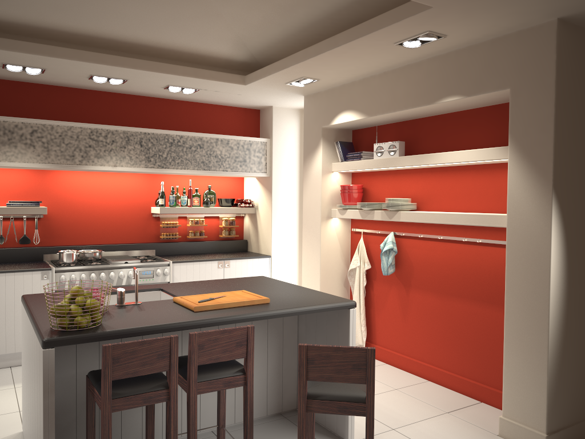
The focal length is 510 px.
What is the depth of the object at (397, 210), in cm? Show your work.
Edge pixels: (382, 210), (415, 210)
Actual size ≈ 33.3 cm
Size in the image = 415 - 382 = 33 px
Distance from the camera = focal length * actual size / size in the image = 510 * 33.3 / 33 = 514.6 cm
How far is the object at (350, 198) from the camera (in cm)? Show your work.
Edge pixels: (340, 194), (362, 195)
Actual size ≈ 25.3 cm
Size in the image = sqrt((362 - 340)^2 + (195 - 194)^2) = 22 px
Distance from the camera = focal length * actual size / size in the image = 510 * 25.3 / 22 = 586.5 cm
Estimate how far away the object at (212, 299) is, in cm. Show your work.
Edge pixels: (198, 302), (226, 295)
Actual size ≈ 19.8 cm
Size in the image = sqrt((226 - 198)^2 + (302 - 295)^2) = 29 px
Distance from the camera = focal length * actual size / size in the image = 510 * 19.8 / 29 = 348.2 cm
